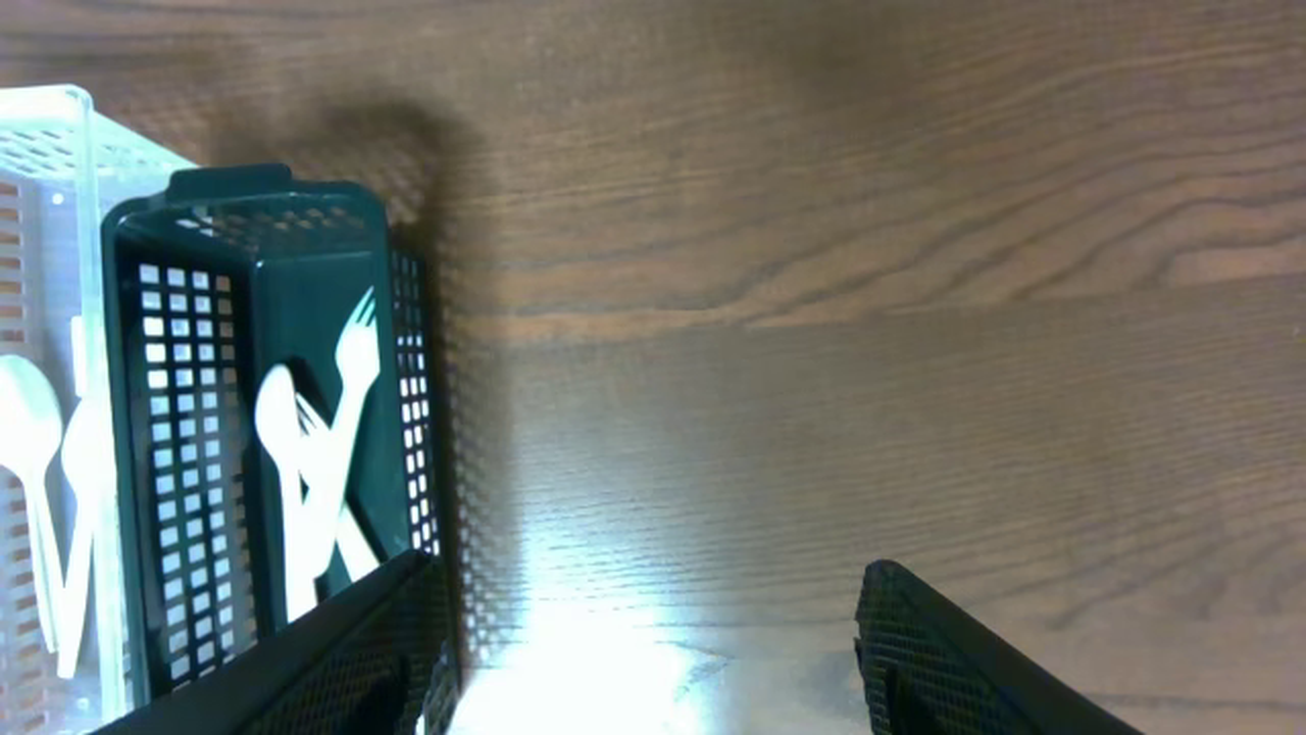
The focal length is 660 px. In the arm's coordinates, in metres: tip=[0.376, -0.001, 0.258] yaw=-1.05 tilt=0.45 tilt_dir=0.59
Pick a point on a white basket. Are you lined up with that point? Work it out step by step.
White basket: at (78, 164)
Going straight down, the gripper lands at: (667, 439)
Error right in the image ≈ -0.258 m
Error up in the image ≈ 0.126 m
Image right, in the arm's axes = (cos(yaw), sin(yaw)) = (cos(-1.05), sin(-1.05)) = (0.498, -0.867)
Image up, in the arm's axes = (-sin(yaw), cos(yaw)) = (0.867, 0.498)
Move = error right * image right + error up * image up = -0.258 * (0.498, -0.867) + 0.126 * (0.867, 0.498) = (-0.019, 0.286) m
New position = tip + move = (0.376, -0.001) + (-0.019, 0.286) = (0.357, 0.285) m
Length of the move = sqrt((-0.019)^2 + 0.286^2) = 0.287 m
Lined up (within 0.02 m)? 0.287 >= 0.02, so no
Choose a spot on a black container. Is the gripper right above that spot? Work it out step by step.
Black container: at (247, 256)
Going straight down, the gripper lands at: (667, 439)
Error right in the image ≈ -0.226 m
Error up in the image ≈ 0.098 m
Image right, in the arm's axes = (cos(yaw), sin(yaw)) = (cos(-1.05), sin(-1.05)) = (0.498, -0.867)
Image up, in the arm's axes = (-sin(yaw), cos(yaw)) = (0.867, 0.498)
Move = error right * image right + error up * image up = -0.226 * (0.498, -0.867) + 0.098 * (0.867, 0.498) = (-0.028, 0.245) m
New position = tip + move = (0.376, -0.001) + (-0.028, 0.245) = (0.348, 0.244) m
Length of the move = sqrt((-0.028)^2 + 0.245^2) = 0.247 m
Lined up (within 0.02 m)? 0.247 >= 0.02, so no
